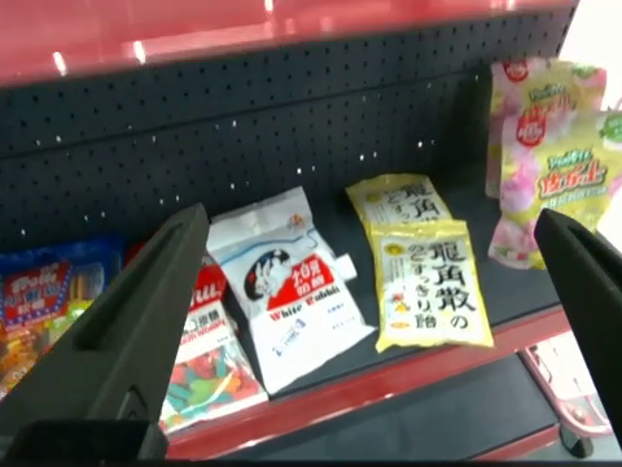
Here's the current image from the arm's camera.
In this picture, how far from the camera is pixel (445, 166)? It's about 0.680 m away.
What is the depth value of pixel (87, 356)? Roughly 0.077 m.
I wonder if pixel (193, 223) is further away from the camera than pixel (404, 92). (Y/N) N
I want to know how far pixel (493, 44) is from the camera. 0.556 m or so.
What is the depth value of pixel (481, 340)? The camera is 0.455 m from pixel (481, 340).
